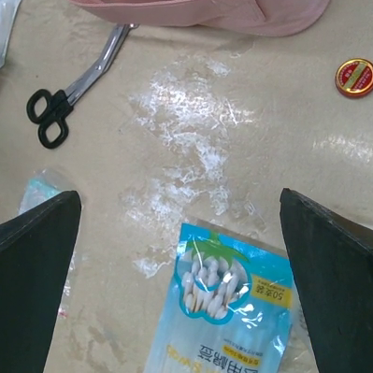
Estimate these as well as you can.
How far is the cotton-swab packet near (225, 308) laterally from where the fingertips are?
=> right 0.032 m
